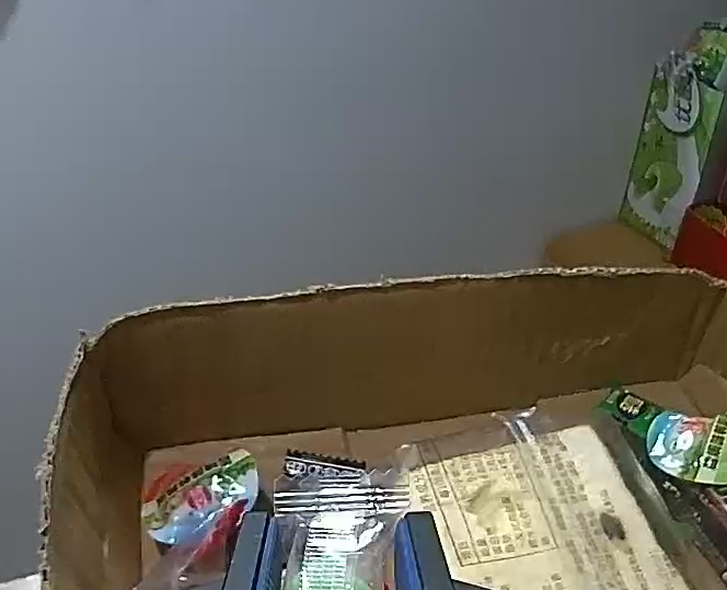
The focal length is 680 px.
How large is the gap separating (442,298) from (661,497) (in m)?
0.10

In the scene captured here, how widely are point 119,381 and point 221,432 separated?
4.6cm

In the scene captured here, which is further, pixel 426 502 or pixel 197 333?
pixel 197 333

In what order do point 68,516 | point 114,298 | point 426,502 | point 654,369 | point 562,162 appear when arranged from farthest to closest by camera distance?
1. point 562,162
2. point 114,298
3. point 654,369
4. point 426,502
5. point 68,516

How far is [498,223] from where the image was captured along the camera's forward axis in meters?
0.81

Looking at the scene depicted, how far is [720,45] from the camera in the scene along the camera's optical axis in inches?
29.66

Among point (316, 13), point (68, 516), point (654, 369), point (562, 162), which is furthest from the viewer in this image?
point (562, 162)

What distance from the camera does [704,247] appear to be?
793mm

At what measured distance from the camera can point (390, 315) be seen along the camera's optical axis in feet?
0.78

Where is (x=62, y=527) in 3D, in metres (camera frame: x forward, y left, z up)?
(0.156, 0.078, -0.059)

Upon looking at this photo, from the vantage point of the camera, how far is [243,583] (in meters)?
0.09

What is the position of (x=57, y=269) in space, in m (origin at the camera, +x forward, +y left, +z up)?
(0.570, 0.277, 0.027)

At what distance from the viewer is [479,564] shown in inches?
6.88

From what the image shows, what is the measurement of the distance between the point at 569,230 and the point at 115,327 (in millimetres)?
781

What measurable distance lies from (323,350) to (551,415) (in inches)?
3.92

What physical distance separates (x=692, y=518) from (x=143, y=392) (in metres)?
0.20

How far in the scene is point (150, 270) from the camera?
24.34 inches

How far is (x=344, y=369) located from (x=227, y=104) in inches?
15.55

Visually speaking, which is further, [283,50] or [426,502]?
[283,50]

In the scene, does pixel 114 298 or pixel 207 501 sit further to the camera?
pixel 114 298

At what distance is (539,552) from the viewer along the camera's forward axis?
0.586 feet

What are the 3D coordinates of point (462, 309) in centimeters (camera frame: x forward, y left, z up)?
(24.5, -3.6, -0.5)

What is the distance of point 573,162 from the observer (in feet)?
2.69
